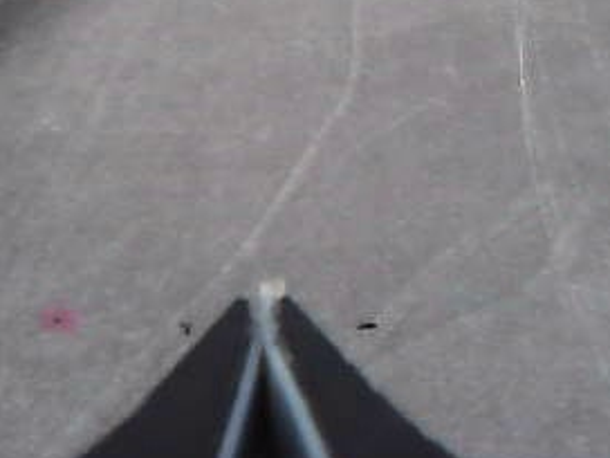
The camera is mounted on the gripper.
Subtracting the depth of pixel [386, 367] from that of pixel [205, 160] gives 7 cm.
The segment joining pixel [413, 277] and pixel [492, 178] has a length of 6 cm.
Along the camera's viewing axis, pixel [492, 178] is 36 cm out.
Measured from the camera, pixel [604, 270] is 32 cm away.
